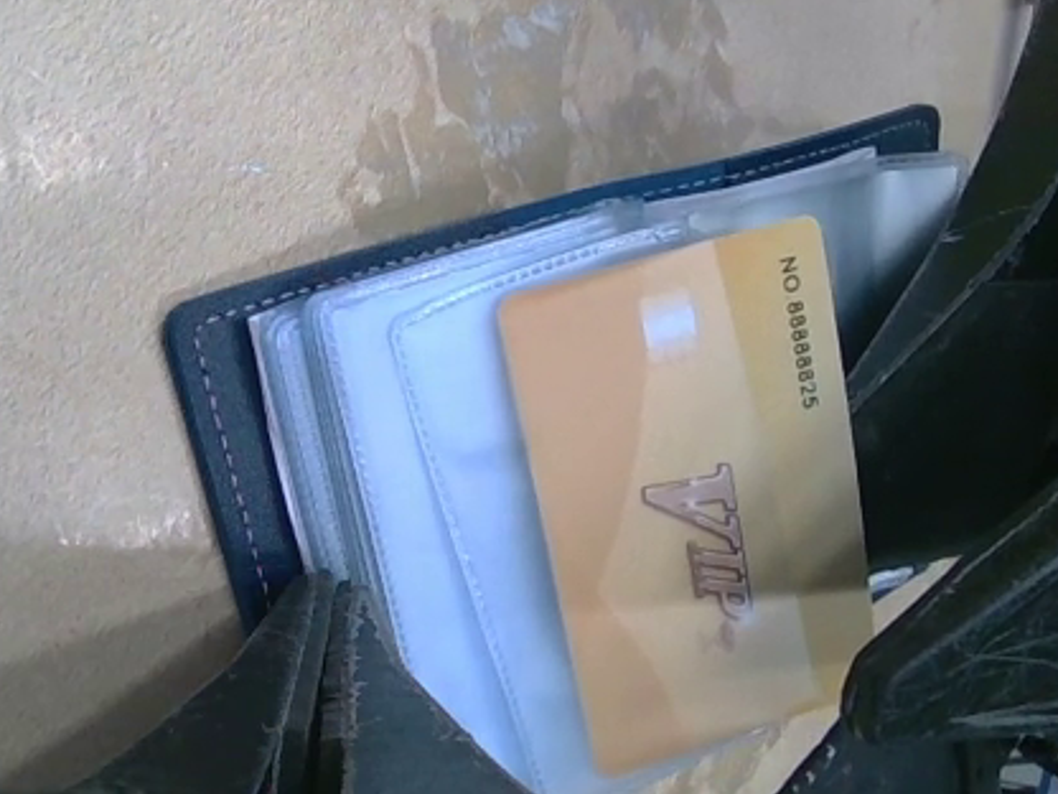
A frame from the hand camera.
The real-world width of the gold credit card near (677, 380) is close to 5.0 centimeters.
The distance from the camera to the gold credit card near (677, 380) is 14.8 centimeters.
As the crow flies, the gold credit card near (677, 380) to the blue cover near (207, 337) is 6.9 centimeters.
